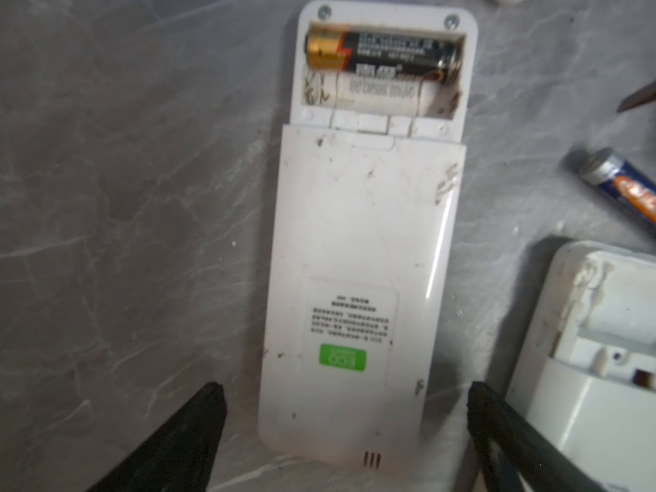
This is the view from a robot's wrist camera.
Suppose the picture is reflected across a vertical line. Would the blue battery at pixel [606, 171] then sit to the left or right of the black-and-gold battery at pixel [379, 55]?
A: right B: left
-> B
If the gripper were lined up over the black-and-gold battery at pixel [379, 55] but meant to reach the blue battery at pixel [606, 171], which way should it shift in the image, right or left?
A: left B: right
-> B
If pixel rows were numbered from the bottom of the photo upward, which of the blue battery at pixel [606, 171] or the black-and-gold battery at pixel [379, 55] would sit on a higher-numbered row?
A: the blue battery B: the black-and-gold battery
-> B
